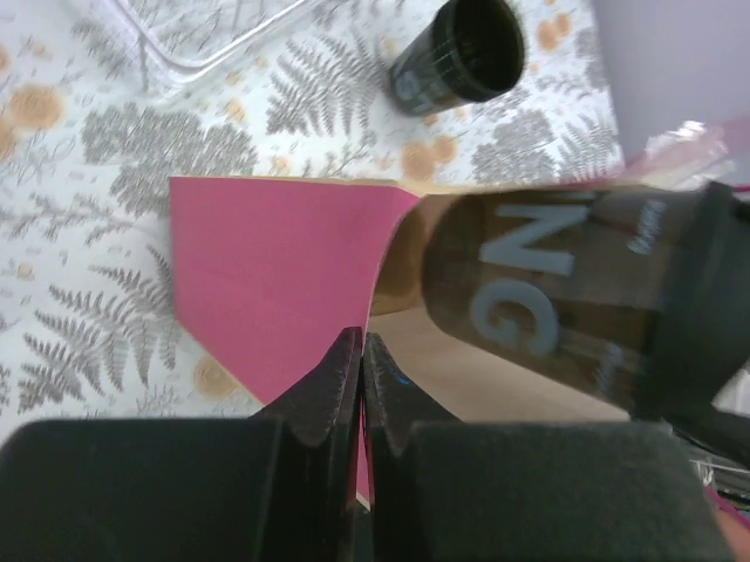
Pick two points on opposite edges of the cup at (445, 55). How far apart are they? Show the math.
True span ≈ 12.2 cm
Opposite edges: (390, 68), (522, 38)
Span in the image = √((522 − 390)² + (68 − 38)²) = 135 px
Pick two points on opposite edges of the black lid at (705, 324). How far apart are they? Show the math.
True span ≈ 6.7 cm
Opposite edges: (680, 412), (741, 203)
Span in the image = √((741 − 680)² + (412 − 203)²) = 218 px
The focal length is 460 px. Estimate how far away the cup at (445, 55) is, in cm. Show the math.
Distance from the camera = focal length × true span / span in the image = 460 × 12.2 / 135 = 41.6 cm
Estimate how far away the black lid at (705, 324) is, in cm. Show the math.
Distance from the camera = focal length × true span / span in the image = 460 × 6.7 / 218 = 14.1 cm
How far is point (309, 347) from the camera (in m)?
0.178
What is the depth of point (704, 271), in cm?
12.7
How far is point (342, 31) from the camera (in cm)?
44.3
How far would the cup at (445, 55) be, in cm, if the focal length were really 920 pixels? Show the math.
Distance from the camera = focal length × true span / span in the image = 920 × 12.2 / 135 = 83.1 cm
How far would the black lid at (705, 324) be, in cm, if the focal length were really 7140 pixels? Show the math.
Distance from the camera = focal length × true span / span in the image = 7140 × 6.7 / 218 = 219.4 cm
